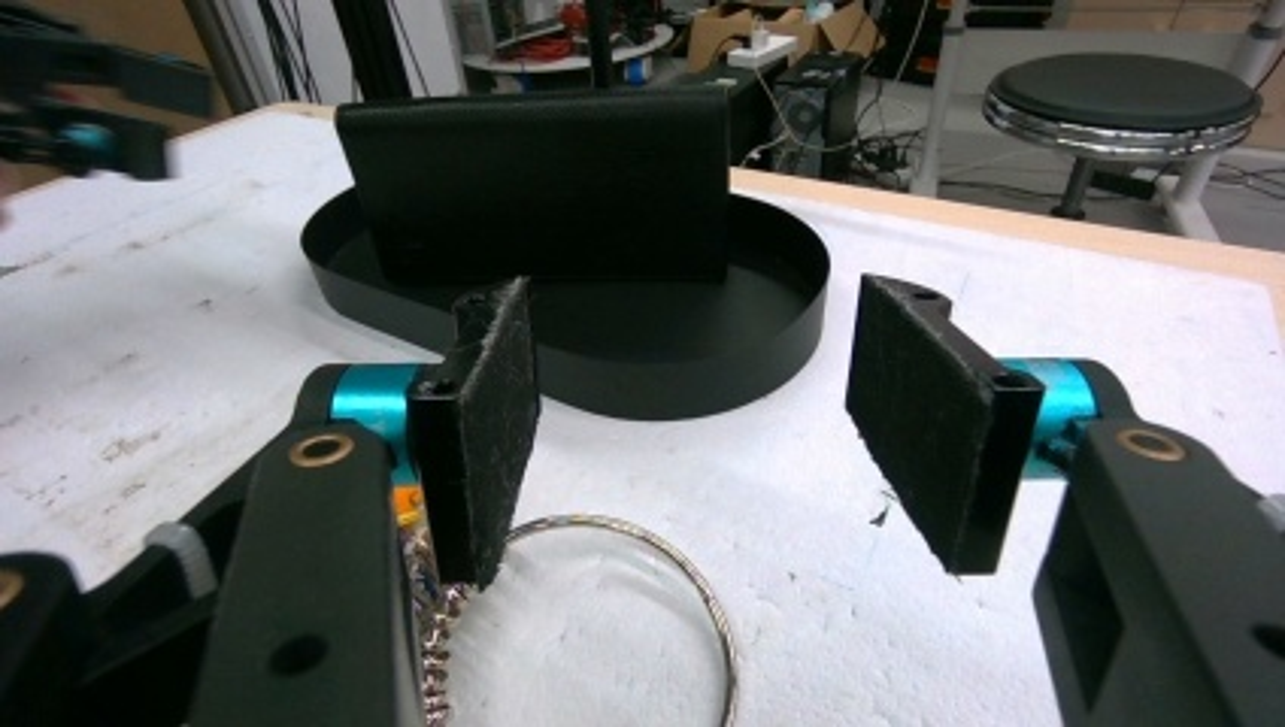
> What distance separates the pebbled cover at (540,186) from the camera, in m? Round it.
0.32 meters.
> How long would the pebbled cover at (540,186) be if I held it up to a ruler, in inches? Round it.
I'd guess 7 inches.
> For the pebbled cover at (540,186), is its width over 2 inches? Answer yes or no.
Yes.
